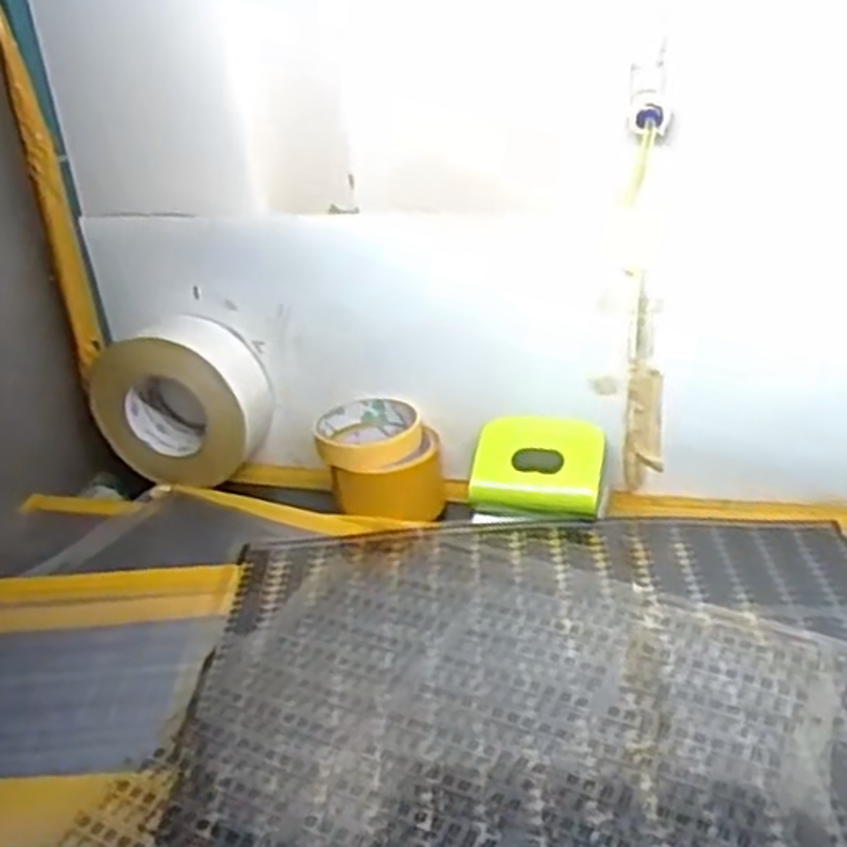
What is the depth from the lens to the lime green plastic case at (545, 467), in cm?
77.5
